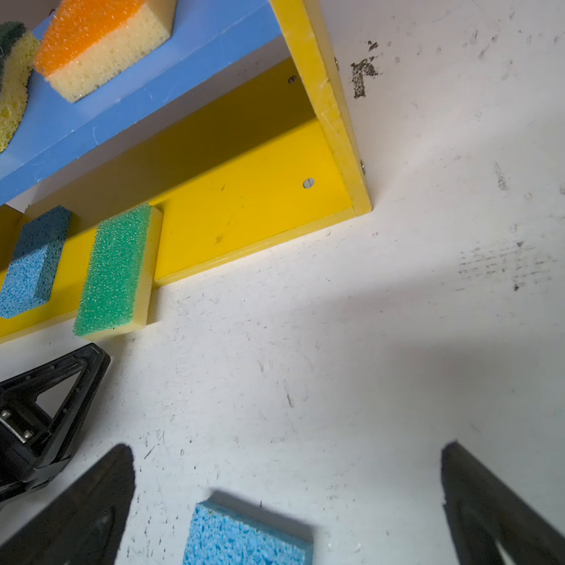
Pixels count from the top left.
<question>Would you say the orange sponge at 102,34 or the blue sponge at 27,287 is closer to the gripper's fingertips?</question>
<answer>the orange sponge</answer>
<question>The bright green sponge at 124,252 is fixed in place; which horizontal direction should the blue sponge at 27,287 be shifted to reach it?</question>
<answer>right</answer>
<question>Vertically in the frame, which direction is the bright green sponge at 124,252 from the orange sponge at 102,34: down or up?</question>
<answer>down</answer>
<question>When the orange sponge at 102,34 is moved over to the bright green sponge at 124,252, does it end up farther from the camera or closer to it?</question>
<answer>farther</answer>
